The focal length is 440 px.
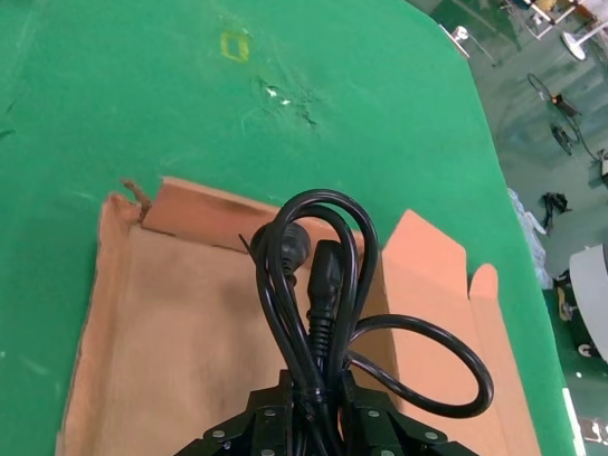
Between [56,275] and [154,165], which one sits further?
[154,165]

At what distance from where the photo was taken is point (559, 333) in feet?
6.855

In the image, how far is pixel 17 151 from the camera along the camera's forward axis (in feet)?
0.908

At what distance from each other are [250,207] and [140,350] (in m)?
0.116

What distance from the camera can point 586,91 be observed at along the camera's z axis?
4.126m

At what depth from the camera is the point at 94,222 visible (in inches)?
11.38

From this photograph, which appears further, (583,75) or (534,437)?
(583,75)

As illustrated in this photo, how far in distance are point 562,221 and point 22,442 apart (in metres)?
2.970

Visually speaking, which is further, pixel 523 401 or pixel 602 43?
pixel 602 43

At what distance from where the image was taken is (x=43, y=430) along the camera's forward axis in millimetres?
225

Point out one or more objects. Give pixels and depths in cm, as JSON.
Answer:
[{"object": "bare box floor", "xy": [184, 338], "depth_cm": 28.8}]

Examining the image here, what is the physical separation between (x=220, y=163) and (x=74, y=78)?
0.129 metres

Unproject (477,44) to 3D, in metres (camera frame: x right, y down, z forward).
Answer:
(1.282, -1.359, 3.262)

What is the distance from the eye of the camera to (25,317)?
0.243 metres

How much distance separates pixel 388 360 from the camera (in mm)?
319

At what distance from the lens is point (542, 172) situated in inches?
111.23

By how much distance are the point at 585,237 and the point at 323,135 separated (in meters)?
2.827

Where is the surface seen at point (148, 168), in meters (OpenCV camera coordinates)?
(-0.120, -0.046, 0.331)
